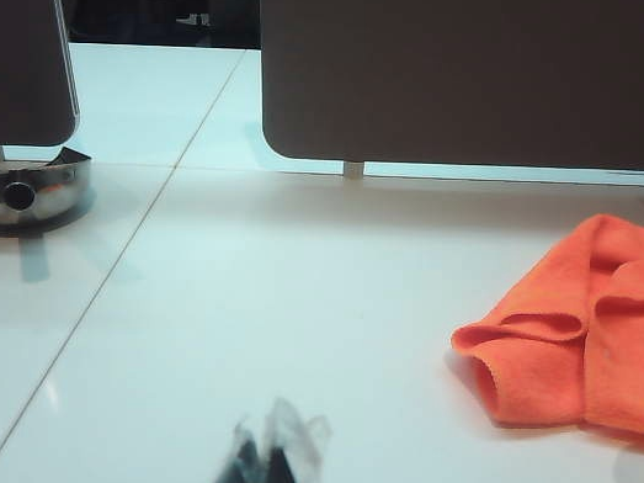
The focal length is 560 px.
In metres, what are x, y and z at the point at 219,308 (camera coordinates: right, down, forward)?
(-0.074, 0.048, 0.401)

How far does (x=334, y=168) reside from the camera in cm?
65.5

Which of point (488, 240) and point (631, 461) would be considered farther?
point (488, 240)

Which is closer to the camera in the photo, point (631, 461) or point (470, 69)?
point (631, 461)

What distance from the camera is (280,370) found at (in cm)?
34.7

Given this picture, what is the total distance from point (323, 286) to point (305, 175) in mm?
230

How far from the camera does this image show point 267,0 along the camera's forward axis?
53.1 centimetres

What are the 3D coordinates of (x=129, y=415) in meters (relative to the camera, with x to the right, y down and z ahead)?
(-0.107, 0.097, 0.310)

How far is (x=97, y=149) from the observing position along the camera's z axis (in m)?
0.68

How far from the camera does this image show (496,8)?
1.762 feet

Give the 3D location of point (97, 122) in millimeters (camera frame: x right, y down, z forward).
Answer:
(-310, -164, 772)

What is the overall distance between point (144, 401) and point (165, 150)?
42.8 centimetres

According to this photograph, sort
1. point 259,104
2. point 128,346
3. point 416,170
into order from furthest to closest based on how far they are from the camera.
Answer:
point 259,104 > point 416,170 > point 128,346

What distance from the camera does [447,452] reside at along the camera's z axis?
0.30 meters

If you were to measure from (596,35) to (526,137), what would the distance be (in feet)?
0.38

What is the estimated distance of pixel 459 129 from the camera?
1.959ft

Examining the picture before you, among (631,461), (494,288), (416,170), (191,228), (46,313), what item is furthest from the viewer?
(416,170)

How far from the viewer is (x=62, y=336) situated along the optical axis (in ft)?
1.21

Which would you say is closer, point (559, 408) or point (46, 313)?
point (559, 408)

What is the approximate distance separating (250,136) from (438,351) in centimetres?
46.6

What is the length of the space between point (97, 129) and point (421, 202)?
448 millimetres

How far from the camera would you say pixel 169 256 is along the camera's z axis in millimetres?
462

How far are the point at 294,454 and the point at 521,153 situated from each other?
1.458 ft
